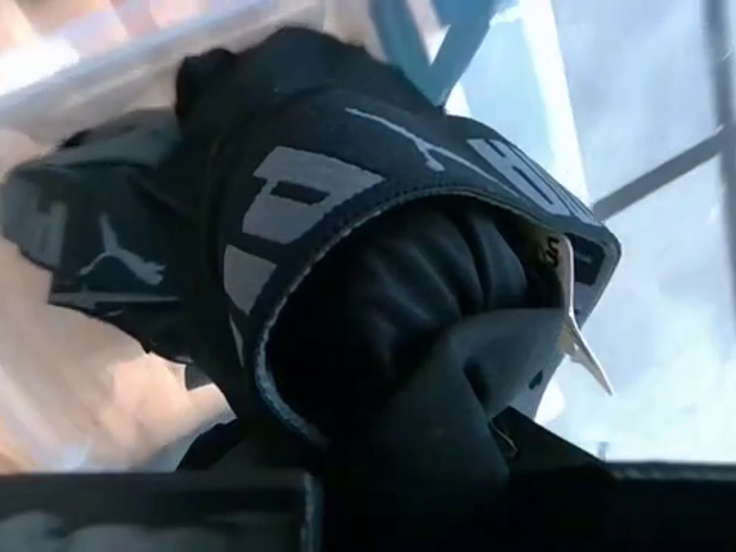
which one closer to camera, the point at (x=543, y=269) or the point at (x=667, y=273)? the point at (x=543, y=269)
which one closer to camera, the point at (x=9, y=302) or the point at (x=629, y=218)? the point at (x=9, y=302)
which one closer to camera, the point at (x=117, y=362) or the point at (x=83, y=175)? the point at (x=83, y=175)
Tell me how far into the scene the point at (x=75, y=103) sits, measured from the camera. Report lengths in centimeters. Round it. Don't use digits. twenty-seven centimetres
